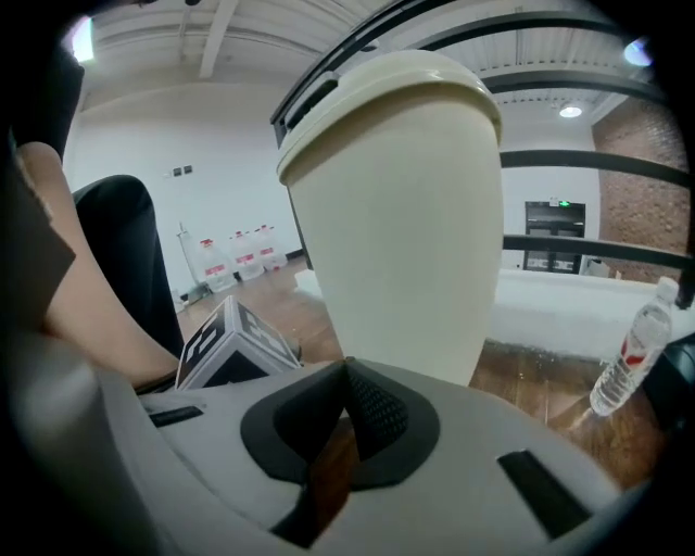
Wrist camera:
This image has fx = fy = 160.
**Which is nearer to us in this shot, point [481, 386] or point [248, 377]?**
point [248, 377]

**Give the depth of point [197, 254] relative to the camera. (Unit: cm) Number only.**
136

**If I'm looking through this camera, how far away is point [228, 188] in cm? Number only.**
149

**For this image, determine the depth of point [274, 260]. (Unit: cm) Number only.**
184

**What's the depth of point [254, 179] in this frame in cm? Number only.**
165

